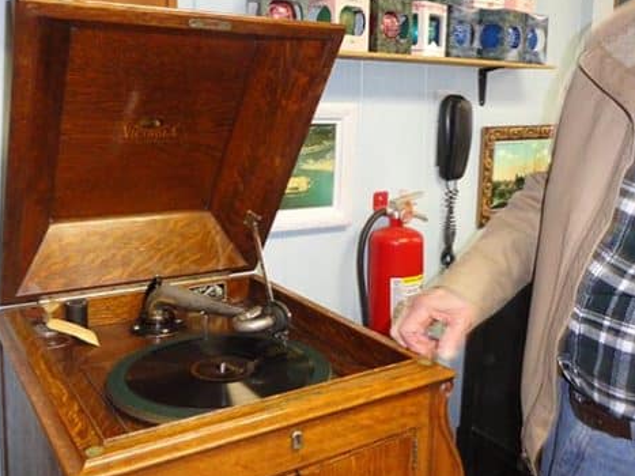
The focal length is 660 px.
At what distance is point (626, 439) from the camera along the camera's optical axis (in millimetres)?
1008

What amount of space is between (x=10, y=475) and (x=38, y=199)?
54 cm

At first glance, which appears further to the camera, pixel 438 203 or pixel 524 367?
pixel 438 203

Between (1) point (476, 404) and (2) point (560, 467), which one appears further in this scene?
(1) point (476, 404)

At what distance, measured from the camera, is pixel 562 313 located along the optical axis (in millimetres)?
1038

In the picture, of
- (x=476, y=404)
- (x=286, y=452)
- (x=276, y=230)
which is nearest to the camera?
(x=286, y=452)

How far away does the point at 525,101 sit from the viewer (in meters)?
2.17

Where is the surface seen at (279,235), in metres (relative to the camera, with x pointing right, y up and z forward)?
(-0.10, 0.01, 1.75)

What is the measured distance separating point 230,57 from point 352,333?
556 mm

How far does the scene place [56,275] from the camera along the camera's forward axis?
1276mm

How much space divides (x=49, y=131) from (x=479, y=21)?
1268 millimetres

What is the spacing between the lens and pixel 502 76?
2086mm

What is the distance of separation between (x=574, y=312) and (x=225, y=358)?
24.0 inches

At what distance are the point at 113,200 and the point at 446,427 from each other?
77cm

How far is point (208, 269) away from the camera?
4.72 ft

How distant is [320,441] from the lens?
38.5 inches

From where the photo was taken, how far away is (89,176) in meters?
1.25

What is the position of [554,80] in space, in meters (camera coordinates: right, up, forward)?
(0.83, 0.55, 2.24)

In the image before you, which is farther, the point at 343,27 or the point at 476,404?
the point at 476,404

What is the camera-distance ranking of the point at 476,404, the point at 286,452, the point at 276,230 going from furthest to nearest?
the point at 476,404, the point at 276,230, the point at 286,452

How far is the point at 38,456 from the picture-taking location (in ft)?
3.28

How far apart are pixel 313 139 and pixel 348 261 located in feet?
1.24

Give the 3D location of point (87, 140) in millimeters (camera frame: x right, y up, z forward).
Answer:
(-414, 177, 1201)
